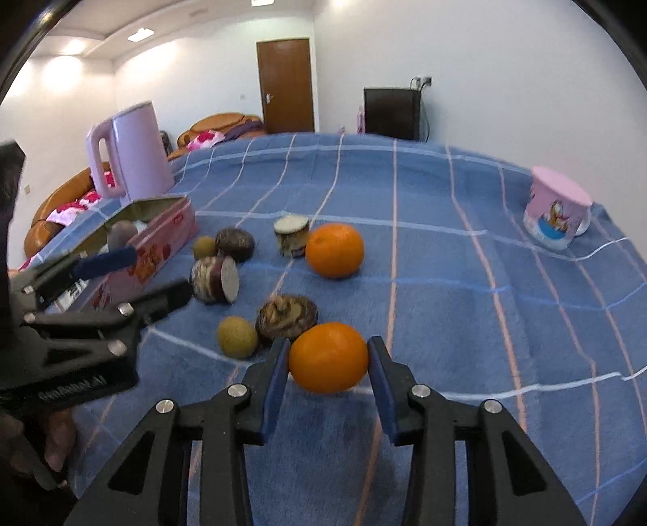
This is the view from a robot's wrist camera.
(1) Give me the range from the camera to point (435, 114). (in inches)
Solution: 47.2in
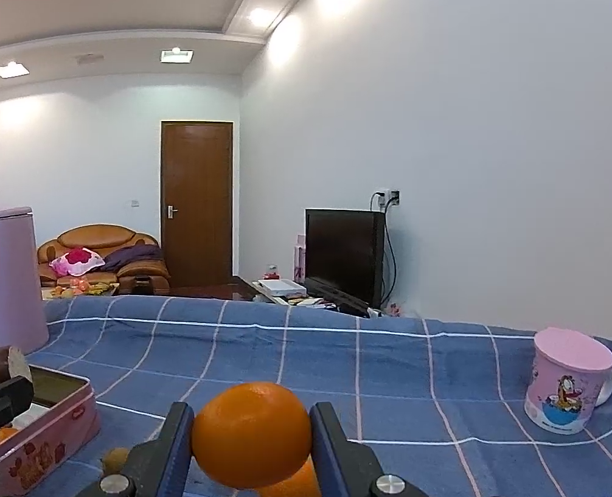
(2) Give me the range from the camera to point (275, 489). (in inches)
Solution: 7.6in
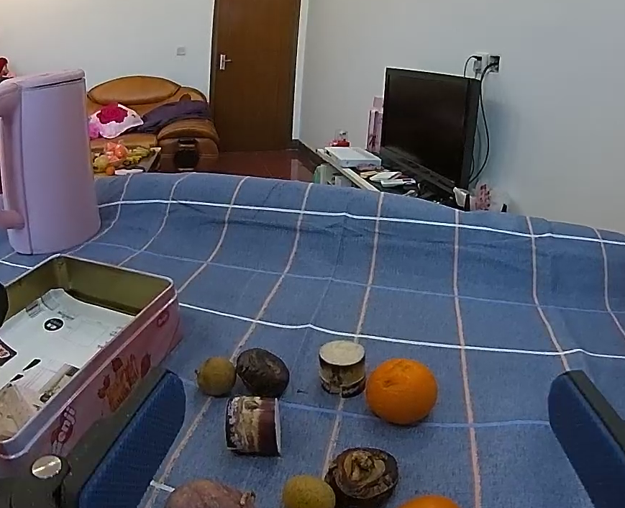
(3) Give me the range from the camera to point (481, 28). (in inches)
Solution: 62.2in
